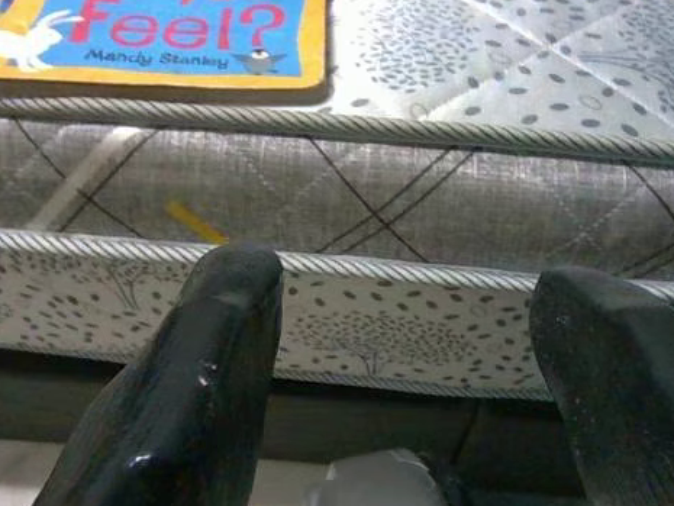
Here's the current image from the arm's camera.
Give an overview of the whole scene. A mattress with a leaf-like pattern, a grey side band and rope-like piping fills much of the view. A book with a yellow border and a blue cover lies on top at the upper left. Two black gripper fingers reach in from the bottom, with a darker area and a pale surface below the mattress.
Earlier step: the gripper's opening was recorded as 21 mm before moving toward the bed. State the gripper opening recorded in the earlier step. 21 mm
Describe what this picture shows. Two dark gripper fingers are in front of the side of a patterned mattress, with a colorful children's book lying on top of it.
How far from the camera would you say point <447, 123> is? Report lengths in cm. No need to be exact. 28 cm
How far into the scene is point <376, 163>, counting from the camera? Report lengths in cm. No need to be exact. 28 cm
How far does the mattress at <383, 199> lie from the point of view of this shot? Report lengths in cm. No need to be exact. 28 cm
